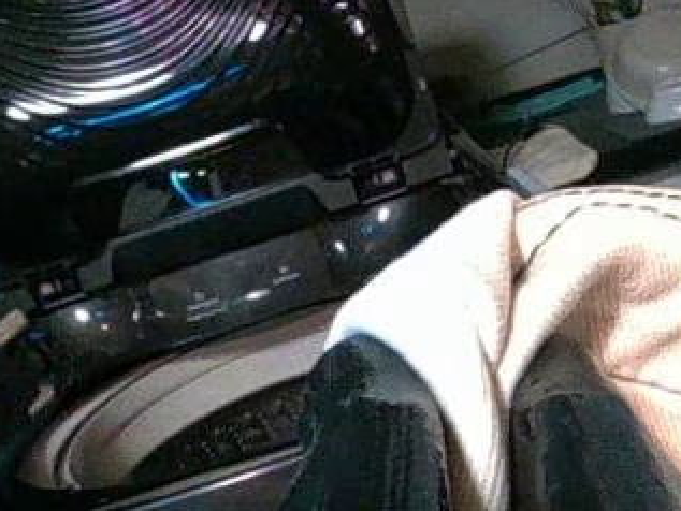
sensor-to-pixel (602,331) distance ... 0.10 m
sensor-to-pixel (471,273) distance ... 0.09 m
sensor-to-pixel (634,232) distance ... 0.10 m
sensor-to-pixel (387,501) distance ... 0.06 m
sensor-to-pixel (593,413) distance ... 0.07 m
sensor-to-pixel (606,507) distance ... 0.06 m
